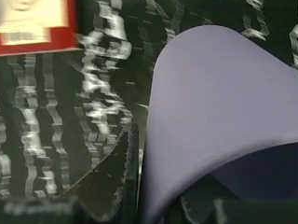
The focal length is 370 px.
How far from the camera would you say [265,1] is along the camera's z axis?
1.104ft

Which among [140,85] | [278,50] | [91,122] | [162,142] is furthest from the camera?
[91,122]

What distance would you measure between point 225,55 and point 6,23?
349 mm

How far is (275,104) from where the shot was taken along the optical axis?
9.9cm

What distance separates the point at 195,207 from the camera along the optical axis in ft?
0.244

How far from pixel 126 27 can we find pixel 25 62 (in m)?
0.142

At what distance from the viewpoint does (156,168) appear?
0.106m

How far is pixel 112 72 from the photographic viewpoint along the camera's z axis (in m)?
0.407

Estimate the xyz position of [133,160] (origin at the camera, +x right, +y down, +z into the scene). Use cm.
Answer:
(-0.5, 1.4, 10.9)

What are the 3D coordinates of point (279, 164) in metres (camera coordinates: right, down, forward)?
(0.058, 0.024, 0.164)

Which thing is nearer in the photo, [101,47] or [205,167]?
[205,167]

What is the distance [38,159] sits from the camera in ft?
1.518

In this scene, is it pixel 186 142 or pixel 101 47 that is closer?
pixel 186 142

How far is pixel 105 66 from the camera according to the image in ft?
1.341

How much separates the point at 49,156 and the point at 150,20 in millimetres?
208

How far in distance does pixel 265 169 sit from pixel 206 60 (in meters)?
0.056

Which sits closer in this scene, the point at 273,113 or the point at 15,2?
the point at 273,113

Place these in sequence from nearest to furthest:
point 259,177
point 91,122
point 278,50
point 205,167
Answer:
point 205,167
point 259,177
point 278,50
point 91,122

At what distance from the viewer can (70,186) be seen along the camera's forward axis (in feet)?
1.483

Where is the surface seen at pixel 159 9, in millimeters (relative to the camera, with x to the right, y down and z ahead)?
(11, -107, 376)

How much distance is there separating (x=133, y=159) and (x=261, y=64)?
6.3 cm

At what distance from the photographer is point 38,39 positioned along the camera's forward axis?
416 mm

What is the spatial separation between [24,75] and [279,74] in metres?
0.383
